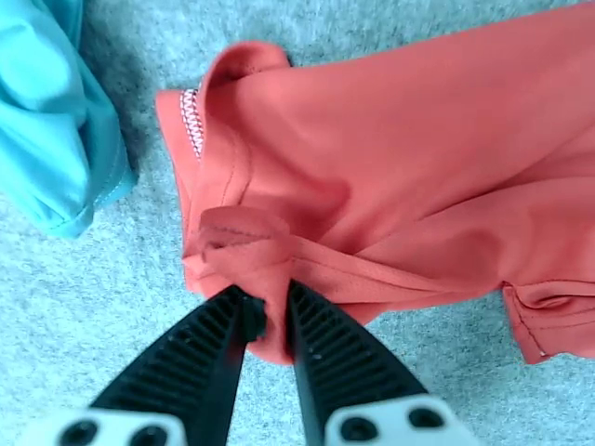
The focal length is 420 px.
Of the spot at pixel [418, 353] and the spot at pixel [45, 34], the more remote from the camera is the spot at pixel [418, 353].
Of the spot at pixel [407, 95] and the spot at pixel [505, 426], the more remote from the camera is the spot at pixel [505, 426].
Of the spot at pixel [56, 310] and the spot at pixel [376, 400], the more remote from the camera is the spot at pixel [56, 310].
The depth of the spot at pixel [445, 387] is 24.5 cm.
